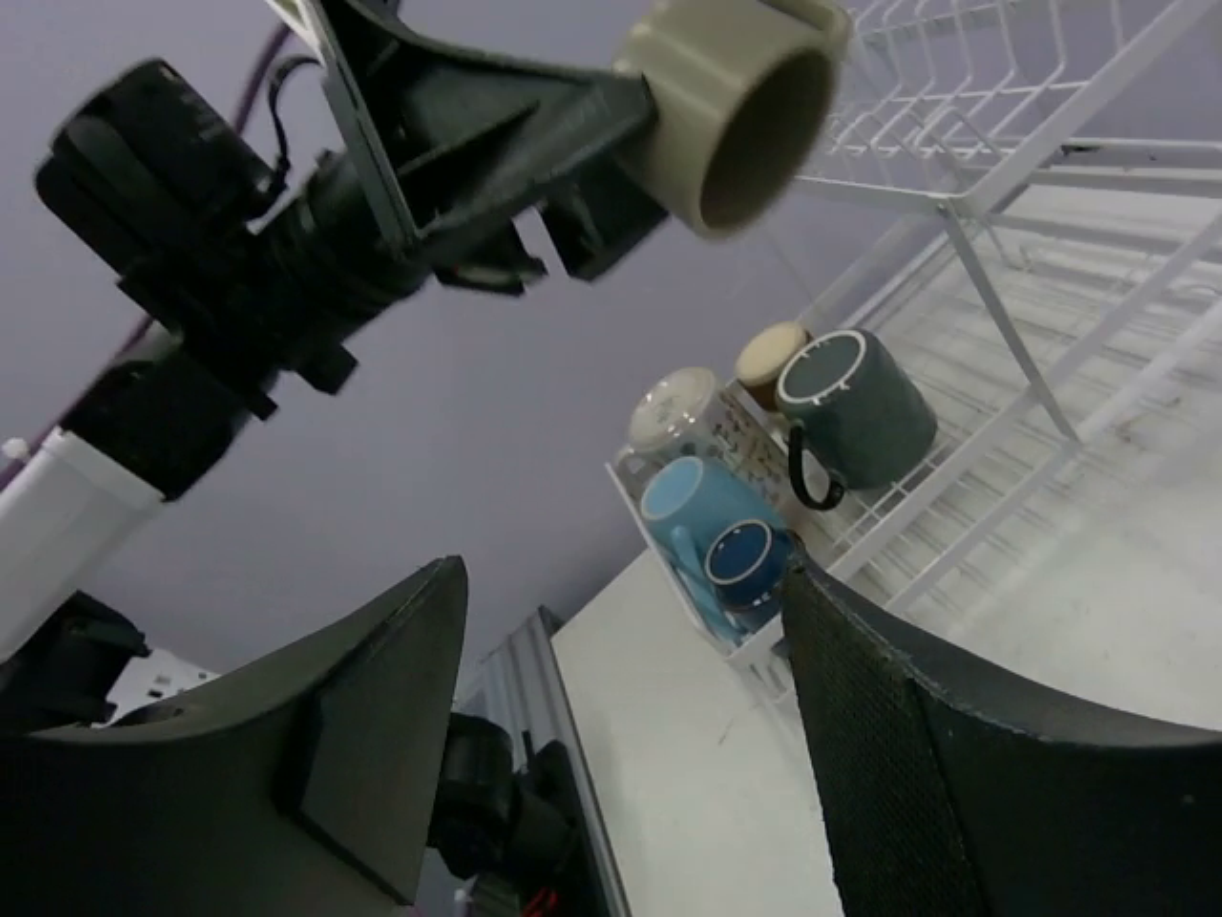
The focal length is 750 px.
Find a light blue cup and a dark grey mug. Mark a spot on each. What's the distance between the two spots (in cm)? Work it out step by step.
Light blue cup: pixel (694, 497), depth ≈ 50.8 cm
Dark grey mug: pixel (860, 415), depth ≈ 50.8 cm
Gap in the image plane ≈ 12.5 cm
Depth gap = 50.8 − 50.8 = 0.0 cm
Total distance = √(gap in the image plane² + depth gap²) = √(12.5² + 0.0²) = 12.5 cm
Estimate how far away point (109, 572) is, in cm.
69.3
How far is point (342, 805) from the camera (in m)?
0.086
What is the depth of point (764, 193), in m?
0.256
